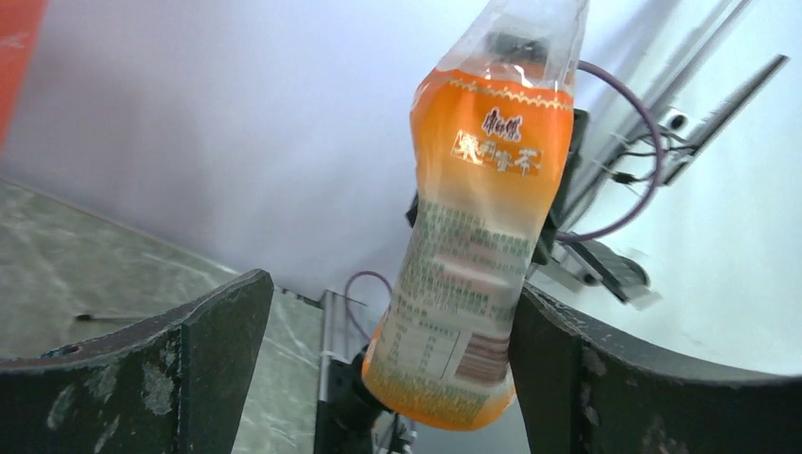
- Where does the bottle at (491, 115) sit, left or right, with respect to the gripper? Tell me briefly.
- I'd say right.
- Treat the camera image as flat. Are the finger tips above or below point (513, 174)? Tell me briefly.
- In the camera image, the finger tips are below point (513, 174).
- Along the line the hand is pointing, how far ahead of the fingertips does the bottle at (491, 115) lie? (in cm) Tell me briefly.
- Still 0.9 centimetres.
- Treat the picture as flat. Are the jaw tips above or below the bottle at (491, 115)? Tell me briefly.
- In the picture, the jaw tips are below the bottle at (491, 115).
